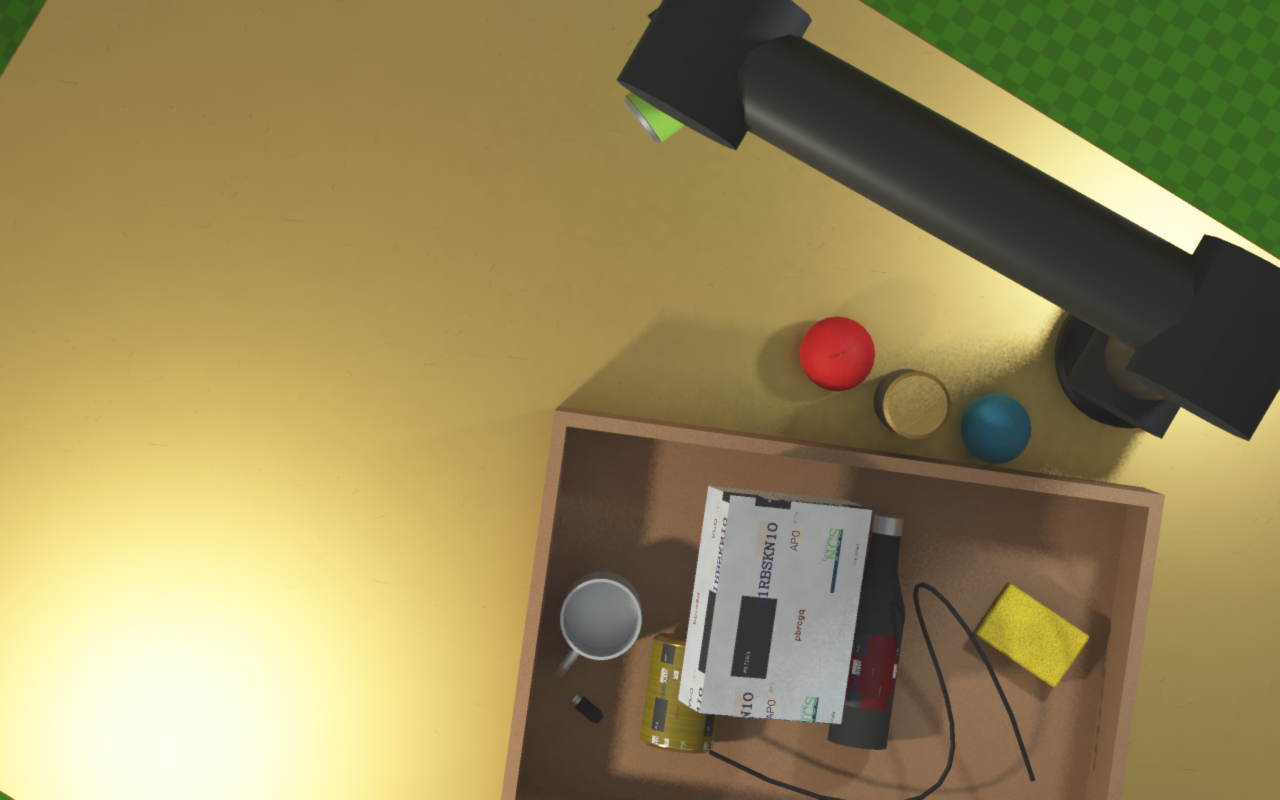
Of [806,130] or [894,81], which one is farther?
[894,81]

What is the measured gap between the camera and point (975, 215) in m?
2.117

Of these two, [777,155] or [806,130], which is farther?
[777,155]

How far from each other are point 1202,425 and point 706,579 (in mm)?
551

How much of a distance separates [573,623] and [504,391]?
0.246 meters

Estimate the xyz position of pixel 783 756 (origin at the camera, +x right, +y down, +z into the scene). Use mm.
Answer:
(146, 363, 2829)

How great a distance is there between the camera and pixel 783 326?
9.245ft

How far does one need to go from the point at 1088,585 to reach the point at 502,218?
2.304ft

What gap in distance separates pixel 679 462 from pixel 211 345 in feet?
1.606

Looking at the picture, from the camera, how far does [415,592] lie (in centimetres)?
282.7

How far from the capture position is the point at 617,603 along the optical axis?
2820mm

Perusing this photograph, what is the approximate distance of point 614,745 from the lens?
9.282ft

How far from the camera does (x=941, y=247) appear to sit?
2.815m

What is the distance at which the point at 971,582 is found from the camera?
2.823 meters

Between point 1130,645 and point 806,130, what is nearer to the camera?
point 806,130

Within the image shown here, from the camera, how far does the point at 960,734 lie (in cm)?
282.9

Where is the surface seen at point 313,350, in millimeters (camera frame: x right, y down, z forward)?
(-331, -50, 2819)
